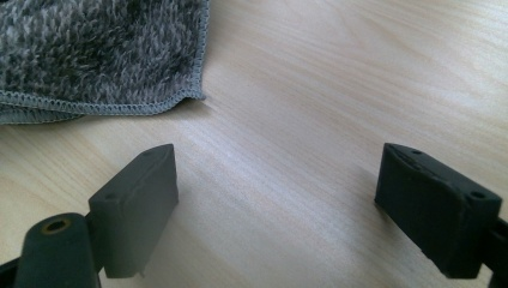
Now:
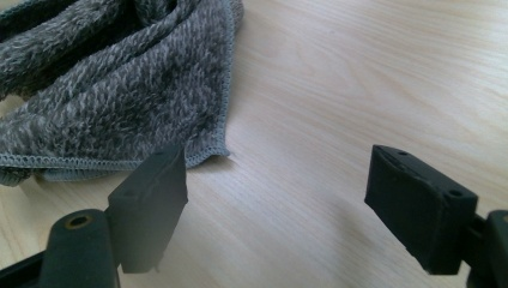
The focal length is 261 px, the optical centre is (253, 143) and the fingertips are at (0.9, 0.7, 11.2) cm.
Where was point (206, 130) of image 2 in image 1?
[180, 73]
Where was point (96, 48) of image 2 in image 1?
out of view
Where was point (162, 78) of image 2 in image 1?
[128, 9]
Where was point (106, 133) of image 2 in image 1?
[59, 68]
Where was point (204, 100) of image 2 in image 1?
[177, 38]
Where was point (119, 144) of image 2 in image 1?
[77, 83]
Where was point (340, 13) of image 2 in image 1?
out of view
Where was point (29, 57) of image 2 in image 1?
out of view
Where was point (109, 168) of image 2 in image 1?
[65, 110]
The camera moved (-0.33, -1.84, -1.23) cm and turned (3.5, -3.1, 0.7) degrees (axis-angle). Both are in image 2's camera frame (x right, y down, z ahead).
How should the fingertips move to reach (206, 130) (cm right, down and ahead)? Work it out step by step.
In image 1: (180, 73)
Lens distortion: small
Without the rotation = (180, 73) rotated by (-3.5, 3.1, -0.7) degrees = (195, 91)
Shift in y = 91 - 130 = -39 px
Pixels from centre = 91 - 143 = -52 px
Depth = (focal length * move down - pixels from centre * move ahead) / shift = (261 * (-1.84) - (-52) * (-1.23)) / (-39) = (-480.24 - 63.96) / (-39) = -544.2 / (-39) = 14.0 cm
Right of the camera = (x - centre x) * depth / focal length = (206 - 253) * 14.0 / 261 = -2.5 cm
Down from the camera = (y - centre y) * depth / focal length = (130 - 143) * 14.0 / 261 = -0.7 cm
From the fingertips = (right, down, depth) - fingertips = (-2.5, -0.7, 14.0) - (0.9, 0.7, 11.2) = (-3.4, -1.4, 2.8) cm
Between the fingers? no
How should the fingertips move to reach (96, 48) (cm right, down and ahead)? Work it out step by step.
In image 1: out of view, so can't triangulate
Depth ~ 15.7 cm
Right of the camera = (x - centre x) * depth / focal length = (96 - 253) * 15.7 / 261 = -9.4 cm
Down from the camera = (y - centre y) * depth / focal length = (48 - 143) * 15.7 / 261 = -5.7 cm
From the fingertips = (right, down, depth) - fingertips = (-9.4, -5.7, 15.7) - (0.9, 0.7, 11.2) = (-10.3, -6.4, 4.5) cm
Between the fingers? no
